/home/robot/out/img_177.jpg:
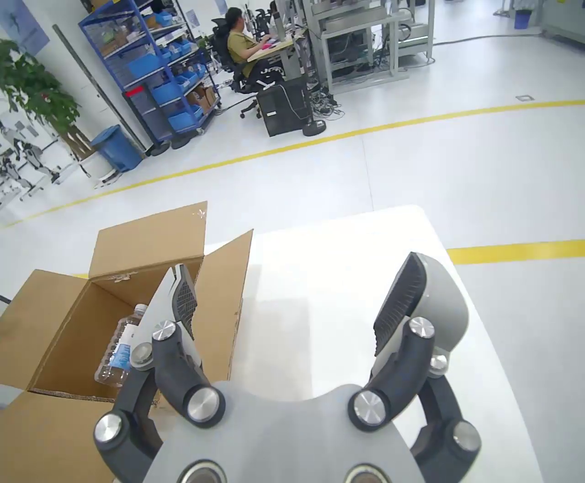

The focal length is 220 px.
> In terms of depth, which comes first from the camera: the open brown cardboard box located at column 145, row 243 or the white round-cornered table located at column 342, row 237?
The open brown cardboard box
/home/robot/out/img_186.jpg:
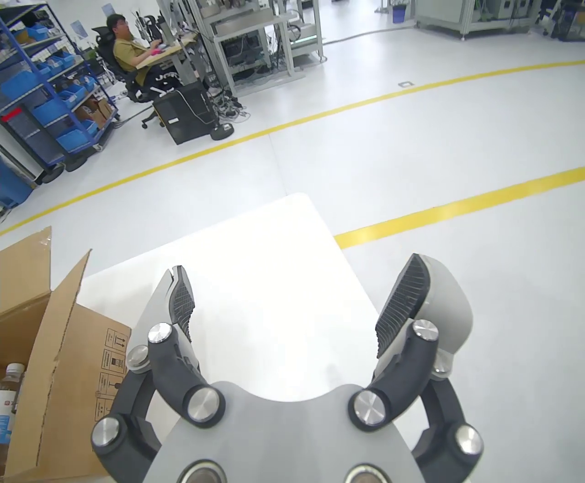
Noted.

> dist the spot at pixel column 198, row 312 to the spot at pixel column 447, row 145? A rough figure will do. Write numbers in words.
One hundred eighty-three centimetres
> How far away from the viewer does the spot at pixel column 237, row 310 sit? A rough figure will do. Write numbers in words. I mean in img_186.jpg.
Forty centimetres
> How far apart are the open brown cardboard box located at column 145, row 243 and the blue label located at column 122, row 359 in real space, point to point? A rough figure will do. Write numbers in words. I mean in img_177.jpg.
Twenty-four centimetres
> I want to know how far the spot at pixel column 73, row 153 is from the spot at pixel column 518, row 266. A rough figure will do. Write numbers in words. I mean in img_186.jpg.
Four hundred ten centimetres
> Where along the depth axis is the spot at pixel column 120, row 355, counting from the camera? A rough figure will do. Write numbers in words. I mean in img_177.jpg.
Forty-four centimetres
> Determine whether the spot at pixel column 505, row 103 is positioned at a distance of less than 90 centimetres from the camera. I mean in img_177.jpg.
No
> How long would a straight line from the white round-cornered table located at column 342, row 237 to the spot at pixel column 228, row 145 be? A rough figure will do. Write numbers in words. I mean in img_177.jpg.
Two hundred fifty-seven centimetres
